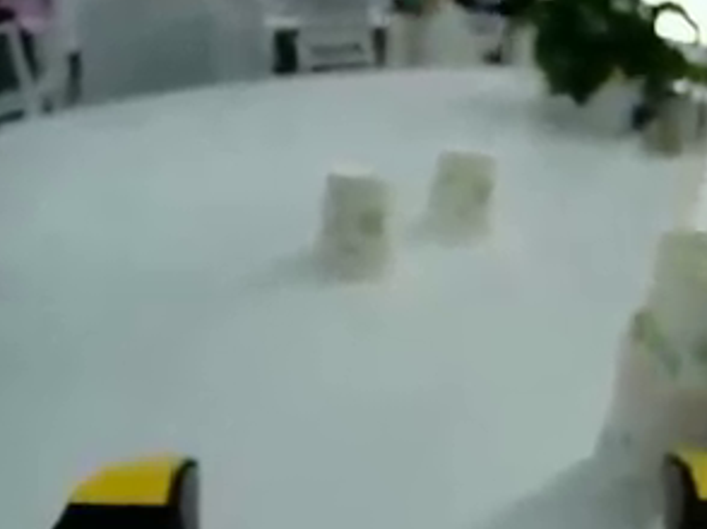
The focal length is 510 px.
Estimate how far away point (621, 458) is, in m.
0.228
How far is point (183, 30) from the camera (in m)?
1.026
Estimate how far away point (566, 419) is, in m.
0.289
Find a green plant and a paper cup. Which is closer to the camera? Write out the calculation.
Green plant: at (597, 32), depth: about 76.0 cm
Paper cup: at (357, 200), depth: about 38.8 cm
Depths: 38.8 < 76.0
Answer: paper cup
